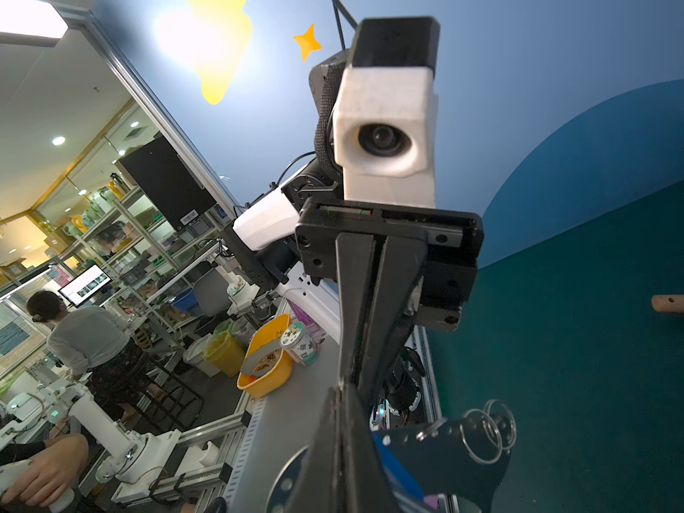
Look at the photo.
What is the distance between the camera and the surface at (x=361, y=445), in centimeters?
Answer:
About 7.1 centimeters
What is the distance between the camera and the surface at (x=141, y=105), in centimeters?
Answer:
About 64.1 centimeters
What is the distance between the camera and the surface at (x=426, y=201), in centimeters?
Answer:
About 14.3 centimeters
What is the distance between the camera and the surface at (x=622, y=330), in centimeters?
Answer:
About 45.5 centimeters
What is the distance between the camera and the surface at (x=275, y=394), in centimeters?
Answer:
About 81.7 centimeters
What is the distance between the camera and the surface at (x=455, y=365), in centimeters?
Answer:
About 57.7 centimeters
